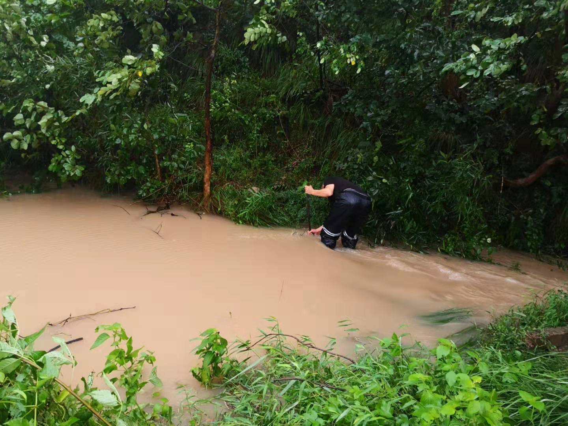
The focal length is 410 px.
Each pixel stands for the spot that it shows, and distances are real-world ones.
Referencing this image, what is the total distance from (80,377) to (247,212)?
323 centimetres

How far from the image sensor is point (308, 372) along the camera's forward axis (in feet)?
7.67

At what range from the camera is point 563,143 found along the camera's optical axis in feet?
16.5

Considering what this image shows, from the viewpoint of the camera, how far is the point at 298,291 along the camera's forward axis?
12.2 ft

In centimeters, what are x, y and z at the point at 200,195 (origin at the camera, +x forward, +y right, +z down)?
(578, -119, -24)

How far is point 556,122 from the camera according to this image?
4.98 m

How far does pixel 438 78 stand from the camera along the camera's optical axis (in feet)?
15.5

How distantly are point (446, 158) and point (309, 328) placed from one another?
329cm

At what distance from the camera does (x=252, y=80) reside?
23.1 ft

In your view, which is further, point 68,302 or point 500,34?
point 500,34

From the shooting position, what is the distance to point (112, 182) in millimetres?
5648

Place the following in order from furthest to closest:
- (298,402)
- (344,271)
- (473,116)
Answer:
(473,116)
(344,271)
(298,402)

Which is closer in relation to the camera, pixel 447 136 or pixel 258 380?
pixel 258 380

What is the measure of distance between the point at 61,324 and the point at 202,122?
4.13 meters

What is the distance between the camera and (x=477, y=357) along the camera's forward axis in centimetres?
221

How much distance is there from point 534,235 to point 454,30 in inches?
110

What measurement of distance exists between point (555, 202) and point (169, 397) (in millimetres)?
5304

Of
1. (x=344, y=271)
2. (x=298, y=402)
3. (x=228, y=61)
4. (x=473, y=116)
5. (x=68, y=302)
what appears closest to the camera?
(x=298, y=402)

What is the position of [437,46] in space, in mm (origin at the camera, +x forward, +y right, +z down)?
(4441, 1680, -1827)

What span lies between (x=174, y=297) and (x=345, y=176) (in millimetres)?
3119

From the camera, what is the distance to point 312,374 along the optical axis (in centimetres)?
237

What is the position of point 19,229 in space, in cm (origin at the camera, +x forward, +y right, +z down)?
(456, -298, 18)
